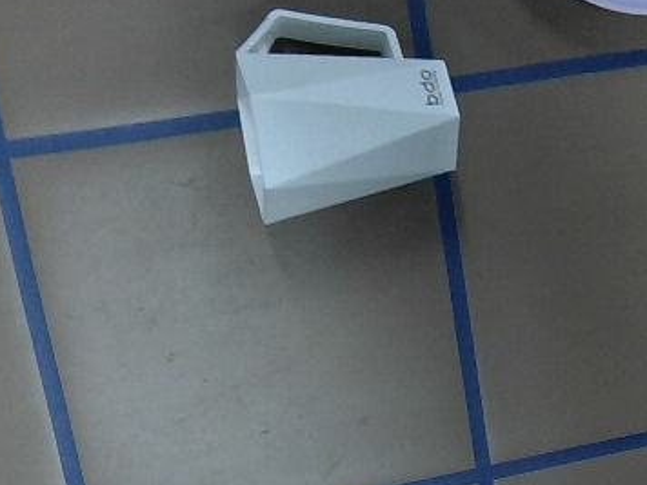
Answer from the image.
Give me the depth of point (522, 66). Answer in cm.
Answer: about 49.5 centimetres
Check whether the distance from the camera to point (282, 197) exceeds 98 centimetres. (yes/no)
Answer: no
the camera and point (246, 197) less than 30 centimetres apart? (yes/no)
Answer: no
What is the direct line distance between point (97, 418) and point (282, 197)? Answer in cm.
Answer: about 17.6 centimetres
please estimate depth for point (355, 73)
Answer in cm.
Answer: about 42.6 centimetres
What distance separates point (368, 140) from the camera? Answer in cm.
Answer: about 42.1 centimetres
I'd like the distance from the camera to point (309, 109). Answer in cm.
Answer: about 41.4 centimetres
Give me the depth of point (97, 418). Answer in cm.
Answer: about 48.9 centimetres
